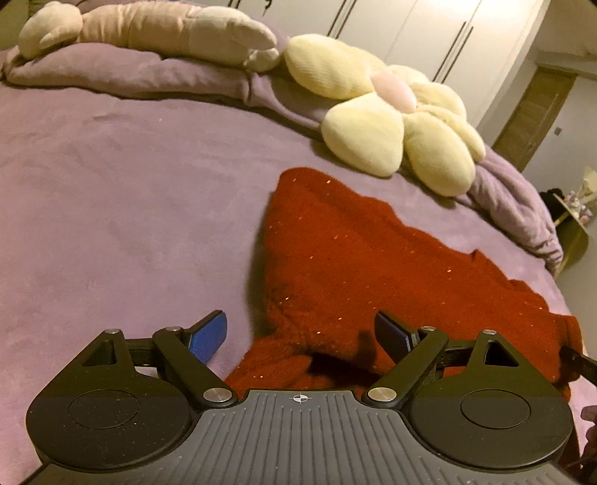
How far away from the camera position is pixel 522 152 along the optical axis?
2.098m

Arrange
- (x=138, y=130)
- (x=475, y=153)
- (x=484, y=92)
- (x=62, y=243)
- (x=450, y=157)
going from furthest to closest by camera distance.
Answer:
(x=484, y=92) > (x=475, y=153) > (x=450, y=157) > (x=138, y=130) > (x=62, y=243)

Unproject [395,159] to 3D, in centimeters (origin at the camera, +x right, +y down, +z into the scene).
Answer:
(17.2, -15.0, 46.2)

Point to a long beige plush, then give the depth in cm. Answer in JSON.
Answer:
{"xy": [149, 29], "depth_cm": 35.7}

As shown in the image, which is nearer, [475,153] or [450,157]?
[450,157]

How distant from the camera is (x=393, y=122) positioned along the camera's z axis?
0.468 metres

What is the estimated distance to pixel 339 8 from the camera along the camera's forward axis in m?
1.344

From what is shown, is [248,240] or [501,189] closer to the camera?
[248,240]

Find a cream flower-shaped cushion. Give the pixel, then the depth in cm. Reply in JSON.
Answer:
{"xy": [392, 123], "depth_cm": 46.4}

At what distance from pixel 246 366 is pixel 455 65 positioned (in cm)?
212.4

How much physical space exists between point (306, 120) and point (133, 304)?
1.396ft

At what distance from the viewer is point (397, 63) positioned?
4.987 feet

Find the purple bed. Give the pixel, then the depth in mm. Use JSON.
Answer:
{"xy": [130, 205], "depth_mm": 222}

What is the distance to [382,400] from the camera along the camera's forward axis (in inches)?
2.26

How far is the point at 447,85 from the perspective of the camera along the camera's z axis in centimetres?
150.8

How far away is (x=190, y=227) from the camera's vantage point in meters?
0.235

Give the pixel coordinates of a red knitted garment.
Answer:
(355, 261)

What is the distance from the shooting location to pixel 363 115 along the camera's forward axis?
0.443 m

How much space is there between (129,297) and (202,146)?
23.7 cm

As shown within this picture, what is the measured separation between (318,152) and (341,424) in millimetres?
448

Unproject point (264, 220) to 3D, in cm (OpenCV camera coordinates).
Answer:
(-3.6, -2.3, 28.0)
